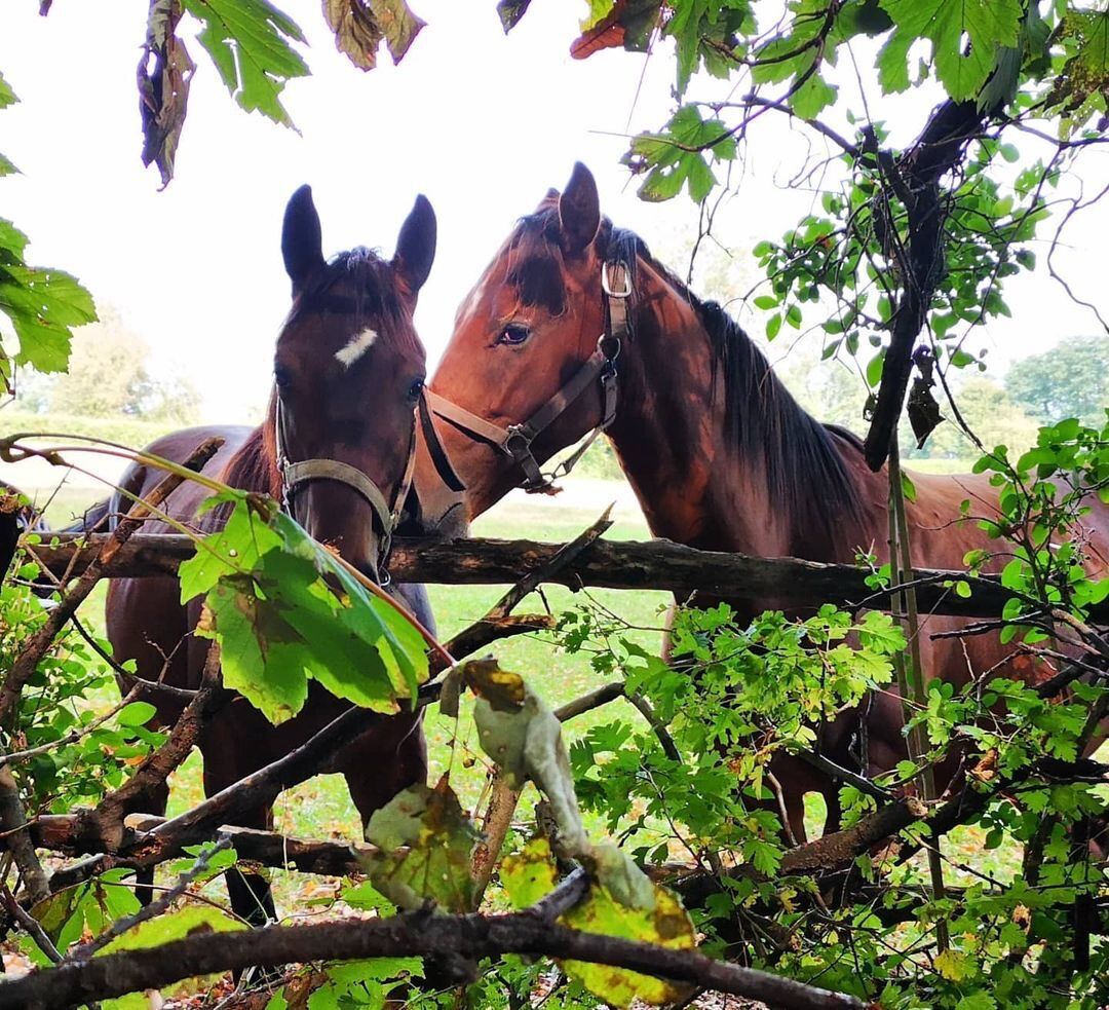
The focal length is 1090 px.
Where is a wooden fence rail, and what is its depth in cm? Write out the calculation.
Position in the image: (593, 572)
Edge pixels: (33, 550), (1105, 611)
Size in pixels = √((1105 − 33)² + (611 − 550)²) = 1074 px
Real size ≈ 179.3 cm
Depth = focal length × real size ÷ size in pixels = 1090 × 179.3 ÷ 1074 = 182.0 cm
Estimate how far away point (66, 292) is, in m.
1.418
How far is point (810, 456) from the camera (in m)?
2.628
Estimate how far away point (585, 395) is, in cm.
244.9
